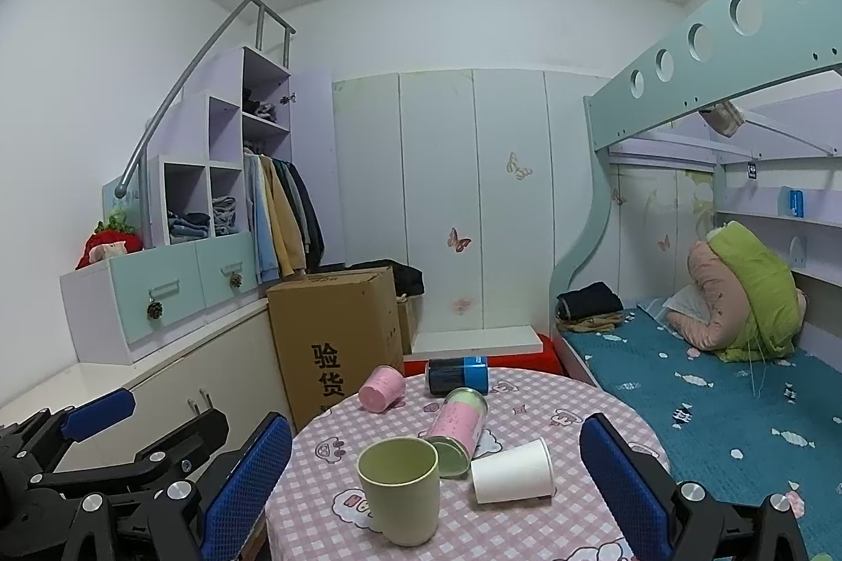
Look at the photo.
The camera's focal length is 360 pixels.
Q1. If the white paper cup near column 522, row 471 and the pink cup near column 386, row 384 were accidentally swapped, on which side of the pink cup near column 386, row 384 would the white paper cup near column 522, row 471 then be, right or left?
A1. Left.

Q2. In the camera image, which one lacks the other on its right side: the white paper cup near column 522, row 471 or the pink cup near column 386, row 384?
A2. The white paper cup.

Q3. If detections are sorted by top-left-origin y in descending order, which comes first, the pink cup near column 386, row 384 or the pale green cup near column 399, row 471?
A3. The pale green cup.

